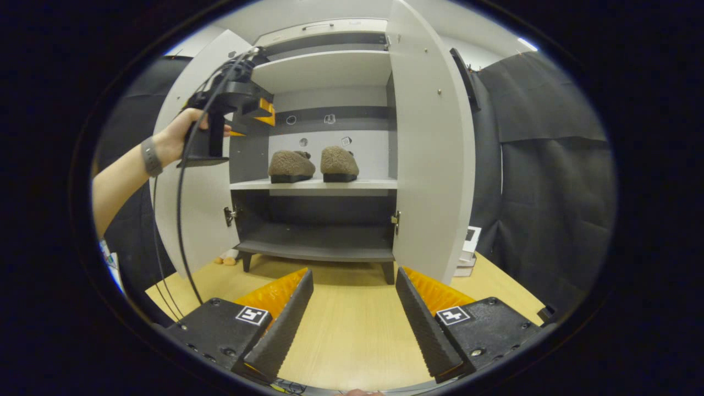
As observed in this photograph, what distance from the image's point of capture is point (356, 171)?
0.419 meters

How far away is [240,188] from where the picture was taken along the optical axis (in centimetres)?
42.1

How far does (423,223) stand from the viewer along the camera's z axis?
23.6 centimetres

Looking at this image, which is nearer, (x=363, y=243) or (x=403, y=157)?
(x=403, y=157)

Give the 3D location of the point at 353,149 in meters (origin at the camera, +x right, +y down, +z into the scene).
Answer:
(0.004, -0.228, 0.640)

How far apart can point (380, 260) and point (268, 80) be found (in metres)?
0.788

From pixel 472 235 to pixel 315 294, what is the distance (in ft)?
1.884

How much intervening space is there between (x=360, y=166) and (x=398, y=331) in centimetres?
60.5

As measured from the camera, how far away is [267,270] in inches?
19.99

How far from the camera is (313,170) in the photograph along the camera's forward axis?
49.2cm

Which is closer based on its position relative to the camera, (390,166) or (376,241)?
(376,241)

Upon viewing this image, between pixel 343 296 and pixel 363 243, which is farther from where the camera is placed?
pixel 363 243

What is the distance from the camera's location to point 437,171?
0.190 metres

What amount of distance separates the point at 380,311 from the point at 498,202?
3.454 ft

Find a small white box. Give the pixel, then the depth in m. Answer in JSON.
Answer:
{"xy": [467, 250], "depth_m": 0.429}

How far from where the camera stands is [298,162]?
0.400 meters

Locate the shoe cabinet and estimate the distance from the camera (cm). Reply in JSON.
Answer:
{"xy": [324, 71], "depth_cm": 45.2}

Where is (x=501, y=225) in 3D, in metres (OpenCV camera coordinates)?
(0.988, 0.175, 0.842)

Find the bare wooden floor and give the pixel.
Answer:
[352, 341]

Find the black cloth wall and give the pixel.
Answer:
(550, 192)

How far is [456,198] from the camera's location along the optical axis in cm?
14.9
